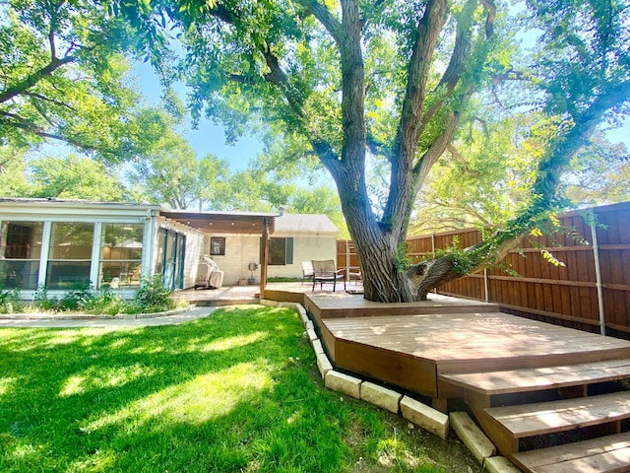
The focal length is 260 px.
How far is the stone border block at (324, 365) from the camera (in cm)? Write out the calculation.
Edges: (316, 355), (325, 377)
Real span ≈ 28.9 cm
Span in pixels = √((325 − 316)² + (377 − 355)²) = 24 px
Distance from the camera = focal length × real span ÷ span in pixels = 260 × 28.9 ÷ 24 = 313.1 cm
